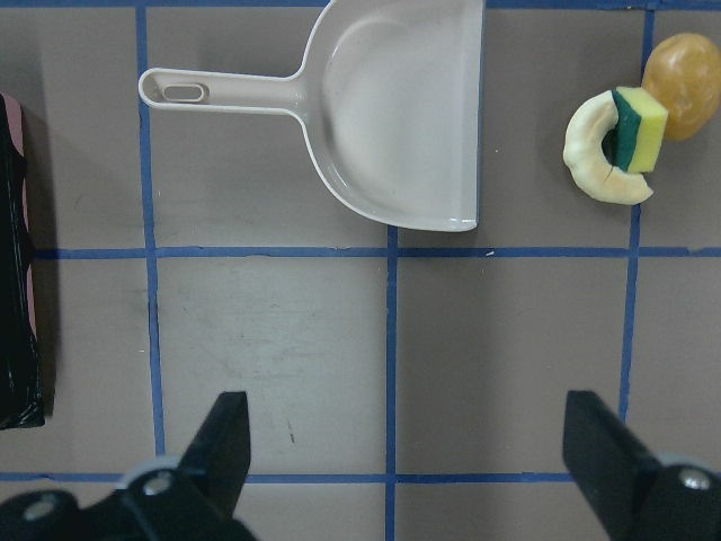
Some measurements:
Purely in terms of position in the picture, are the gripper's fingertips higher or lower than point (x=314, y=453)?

higher

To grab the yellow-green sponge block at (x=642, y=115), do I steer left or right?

right

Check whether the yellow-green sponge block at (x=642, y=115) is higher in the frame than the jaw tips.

yes

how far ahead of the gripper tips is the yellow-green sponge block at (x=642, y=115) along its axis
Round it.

32 centimeters

